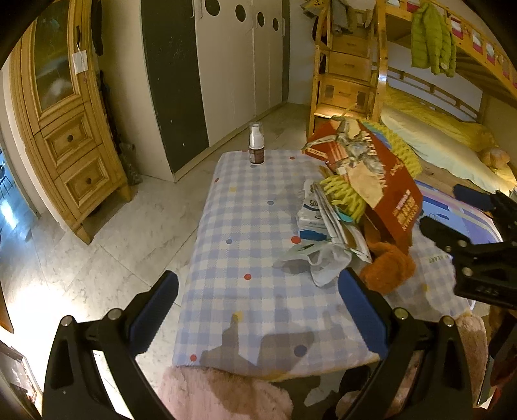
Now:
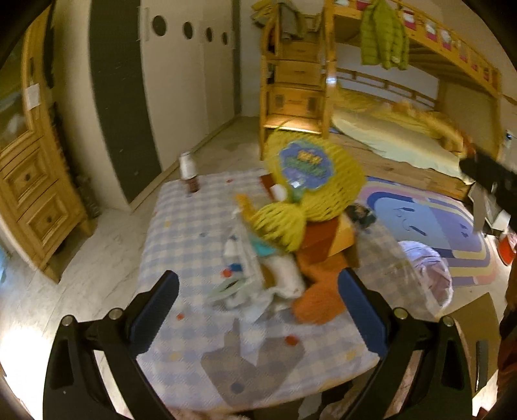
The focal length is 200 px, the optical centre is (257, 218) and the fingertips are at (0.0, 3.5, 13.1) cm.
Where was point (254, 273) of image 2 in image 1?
[337, 235]
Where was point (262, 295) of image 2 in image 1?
[343, 255]
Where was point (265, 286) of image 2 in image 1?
[347, 247]
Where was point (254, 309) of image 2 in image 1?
[326, 272]
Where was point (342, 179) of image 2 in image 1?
[401, 164]
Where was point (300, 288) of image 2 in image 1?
[370, 257]
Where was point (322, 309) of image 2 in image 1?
[392, 274]
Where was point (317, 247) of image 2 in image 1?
[380, 224]
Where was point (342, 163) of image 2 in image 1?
[401, 149]
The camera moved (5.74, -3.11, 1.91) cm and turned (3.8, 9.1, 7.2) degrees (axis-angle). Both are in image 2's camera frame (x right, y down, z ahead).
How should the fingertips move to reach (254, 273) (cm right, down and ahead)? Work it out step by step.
Same point in image 1: (337, 235)
Lens distortion: too large to triangulate
Estimated depth ≈ 18.6 cm
Right of the camera ≈ -0.3 cm
Down from the camera ≈ 5.3 cm
From the fingertips = (right, down, depth) - fingertips = (-0.3, 5.3, 18.6) - (0.0, 3.5, 13.1) = (-0.3, 1.8, 5.5) cm
Between the fingers? no
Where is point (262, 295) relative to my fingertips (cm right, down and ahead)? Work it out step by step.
Same point in image 1: (343, 255)
Lens distortion: too large to triangulate
Estimated depth ≈ 17.7 cm
Right of the camera ≈ 0.5 cm
Down from the camera ≈ 7.3 cm
From the fingertips = (right, down, depth) - fingertips = (0.5, 7.3, 17.7) - (0.0, 3.5, 13.1) = (0.5, 3.8, 4.6) cm
Between the fingers? no
